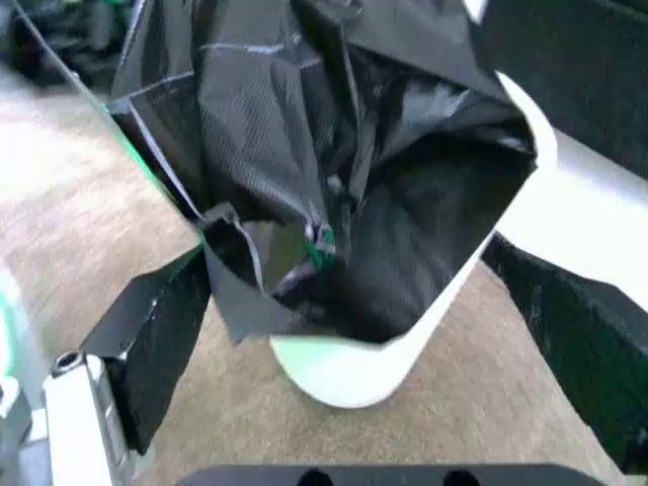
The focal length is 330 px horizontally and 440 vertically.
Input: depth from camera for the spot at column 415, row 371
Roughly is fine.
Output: 44 centimetres
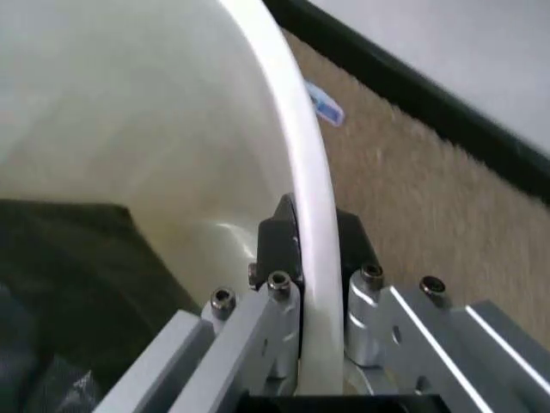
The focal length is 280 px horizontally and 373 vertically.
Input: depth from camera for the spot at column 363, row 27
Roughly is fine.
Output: 33 centimetres
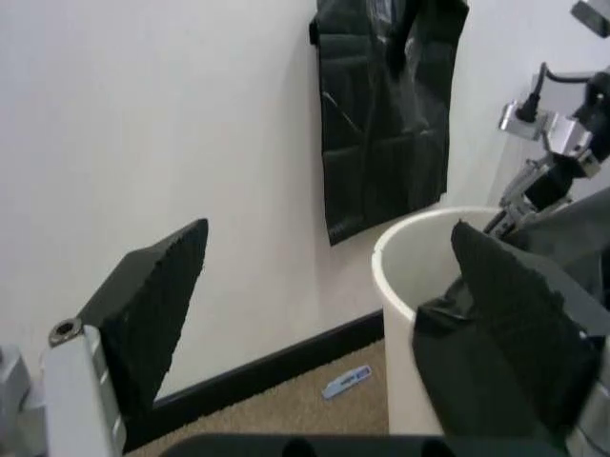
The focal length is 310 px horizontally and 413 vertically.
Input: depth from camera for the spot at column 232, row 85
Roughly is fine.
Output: 44 centimetres
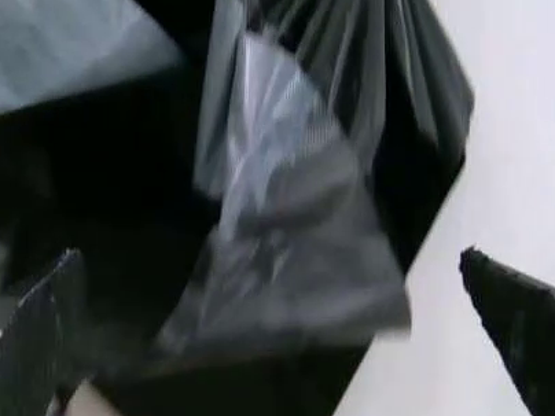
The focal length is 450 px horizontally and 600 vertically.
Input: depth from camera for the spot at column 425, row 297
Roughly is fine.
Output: 34 centimetres
